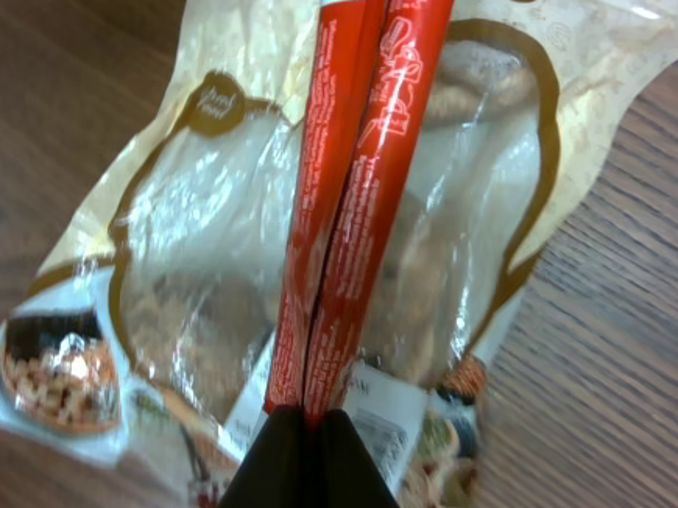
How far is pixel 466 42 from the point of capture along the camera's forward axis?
0.136 meters

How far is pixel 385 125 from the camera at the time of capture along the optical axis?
8.0 cm

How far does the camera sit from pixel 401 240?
0.447ft

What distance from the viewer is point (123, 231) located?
0.155m

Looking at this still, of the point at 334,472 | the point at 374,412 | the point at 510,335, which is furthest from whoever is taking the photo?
the point at 510,335

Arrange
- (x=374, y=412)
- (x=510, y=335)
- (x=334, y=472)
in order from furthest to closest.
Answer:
(x=510, y=335) → (x=374, y=412) → (x=334, y=472)

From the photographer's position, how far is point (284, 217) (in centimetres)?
14.7

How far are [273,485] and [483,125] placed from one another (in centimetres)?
10.9

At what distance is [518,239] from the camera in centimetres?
14.8

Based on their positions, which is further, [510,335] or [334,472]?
[510,335]

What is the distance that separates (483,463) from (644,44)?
0.128 metres

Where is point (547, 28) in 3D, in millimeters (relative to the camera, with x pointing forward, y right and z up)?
(135, 55, 60)

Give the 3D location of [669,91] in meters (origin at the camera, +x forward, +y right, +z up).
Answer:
(0.152, 0.098, 0.048)

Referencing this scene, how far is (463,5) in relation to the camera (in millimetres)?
137

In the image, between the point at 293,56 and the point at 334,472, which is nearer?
the point at 334,472

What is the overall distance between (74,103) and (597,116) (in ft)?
0.588

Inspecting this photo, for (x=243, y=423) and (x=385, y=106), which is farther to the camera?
(x=243, y=423)

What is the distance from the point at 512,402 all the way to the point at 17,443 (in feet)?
0.563

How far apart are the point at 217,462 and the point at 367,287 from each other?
0.084 m

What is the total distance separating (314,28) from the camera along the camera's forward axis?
14.7 cm

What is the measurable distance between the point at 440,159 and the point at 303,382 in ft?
0.264

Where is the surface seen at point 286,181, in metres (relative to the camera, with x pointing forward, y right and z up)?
(0.149, -0.016, 0.021)

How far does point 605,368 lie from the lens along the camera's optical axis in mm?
149
